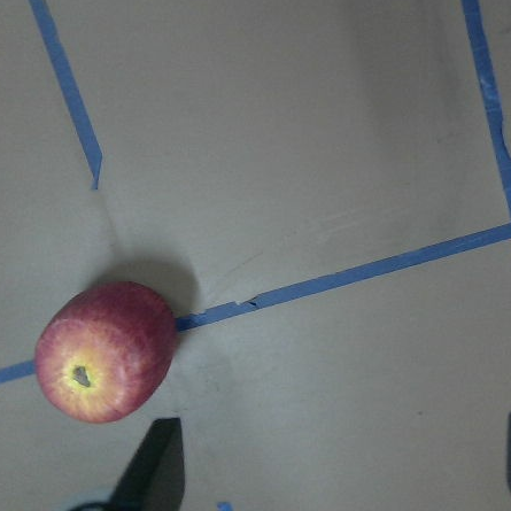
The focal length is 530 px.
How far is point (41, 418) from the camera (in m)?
0.37
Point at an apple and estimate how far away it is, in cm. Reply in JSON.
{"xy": [105, 353], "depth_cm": 28.6}
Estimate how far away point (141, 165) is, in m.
0.33
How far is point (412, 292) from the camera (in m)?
0.35
